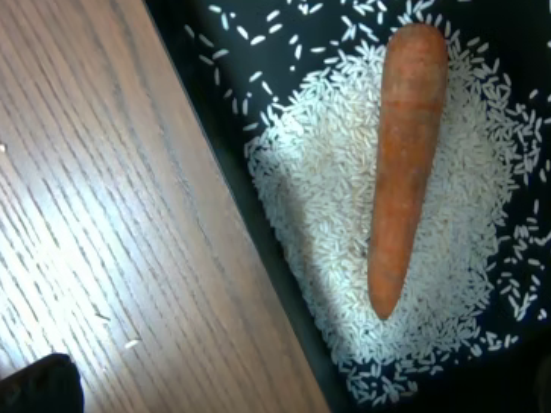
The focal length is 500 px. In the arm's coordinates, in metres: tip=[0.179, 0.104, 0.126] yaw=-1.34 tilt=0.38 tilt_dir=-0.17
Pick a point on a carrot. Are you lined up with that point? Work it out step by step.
Carrot: pixel (416, 58)
Going straight down, the gripper lands at: (261, 248)
Error right in the image ≈ 0.062 m
Error up in the image ≈ 0.081 m
Image right, in the arm's axes = (cos(yaw), sin(yaw)) = (cos(-1.34), sin(-1.34)) = (0.229, -0.973)
Image up, in the arm's axes = (-sin(yaw), cos(yaw)) = (0.973, 0.229)
Move = error right × image right + error up × image up = 0.062 × (0.229, -0.973) + 0.081 × (0.973, 0.229) = (0.093, -0.042) m
New position = tip + move = (0.179, 0.104) + (0.093, -0.042) = (0.272, 0.062) m
Length of the move = √(0.093² + (-0.042)²) = 0.102 m
Lined up (within 0.02 m)? 0.102 ≥ 0.02, so no
